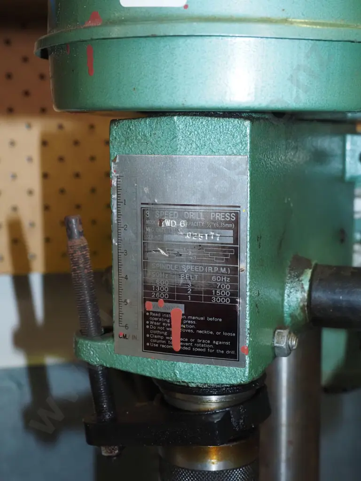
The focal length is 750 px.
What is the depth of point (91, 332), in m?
0.306
